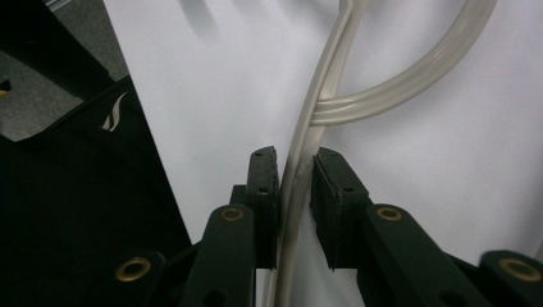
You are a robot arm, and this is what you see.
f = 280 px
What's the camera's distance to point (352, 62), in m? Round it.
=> It's roughly 0.12 m from the lens.
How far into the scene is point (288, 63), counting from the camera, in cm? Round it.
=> About 12 cm.
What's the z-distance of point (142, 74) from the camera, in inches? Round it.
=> 5 in or so.
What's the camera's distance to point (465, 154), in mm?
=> Approximately 105 mm.
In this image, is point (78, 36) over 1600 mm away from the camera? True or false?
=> False.
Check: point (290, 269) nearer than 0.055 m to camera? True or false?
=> False.
